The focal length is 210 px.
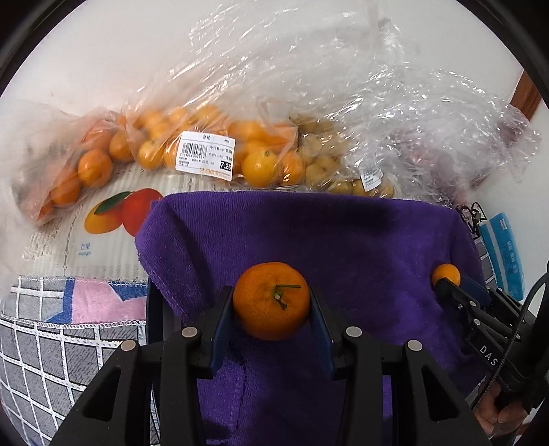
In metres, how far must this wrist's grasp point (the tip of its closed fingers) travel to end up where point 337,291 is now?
0.054

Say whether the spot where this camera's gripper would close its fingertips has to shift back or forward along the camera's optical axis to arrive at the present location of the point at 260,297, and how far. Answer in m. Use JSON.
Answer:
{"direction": "back", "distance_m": 0.037}

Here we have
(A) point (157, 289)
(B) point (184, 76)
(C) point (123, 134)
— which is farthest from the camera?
(C) point (123, 134)

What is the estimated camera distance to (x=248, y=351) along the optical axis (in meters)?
0.118

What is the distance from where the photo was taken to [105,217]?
5.66 inches

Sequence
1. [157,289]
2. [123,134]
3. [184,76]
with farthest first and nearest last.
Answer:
[123,134] → [184,76] → [157,289]

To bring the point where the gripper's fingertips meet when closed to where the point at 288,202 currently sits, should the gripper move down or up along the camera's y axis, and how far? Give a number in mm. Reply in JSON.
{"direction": "up", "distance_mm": 59}

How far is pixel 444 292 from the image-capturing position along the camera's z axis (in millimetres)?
145

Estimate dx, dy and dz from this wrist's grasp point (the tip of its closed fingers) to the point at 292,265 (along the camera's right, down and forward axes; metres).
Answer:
(0.016, -0.015, 0.022)

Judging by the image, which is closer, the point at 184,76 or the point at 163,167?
the point at 184,76

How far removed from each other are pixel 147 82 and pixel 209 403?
0.276 m

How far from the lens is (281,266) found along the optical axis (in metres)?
0.106

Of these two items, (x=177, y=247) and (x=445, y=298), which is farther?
(x=445, y=298)

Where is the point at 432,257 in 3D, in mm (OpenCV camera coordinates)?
(173, 20, 176)

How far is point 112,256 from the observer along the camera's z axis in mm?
131

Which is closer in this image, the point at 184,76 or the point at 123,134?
the point at 184,76

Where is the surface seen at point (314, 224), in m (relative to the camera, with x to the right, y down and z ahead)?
(0.033, -0.010, 0.157)

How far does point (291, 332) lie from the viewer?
0.096 metres

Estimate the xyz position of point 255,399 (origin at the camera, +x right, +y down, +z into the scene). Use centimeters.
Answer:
(-0.9, 10.1, 10.4)

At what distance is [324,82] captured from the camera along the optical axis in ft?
0.494

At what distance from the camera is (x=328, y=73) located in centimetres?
14.5

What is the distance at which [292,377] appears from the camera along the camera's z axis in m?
0.114

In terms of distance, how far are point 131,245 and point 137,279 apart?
0.029m

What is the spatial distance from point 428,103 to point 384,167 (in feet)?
0.279

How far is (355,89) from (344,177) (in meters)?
0.090

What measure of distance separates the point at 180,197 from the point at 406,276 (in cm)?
19.5

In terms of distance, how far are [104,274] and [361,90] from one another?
27.2cm
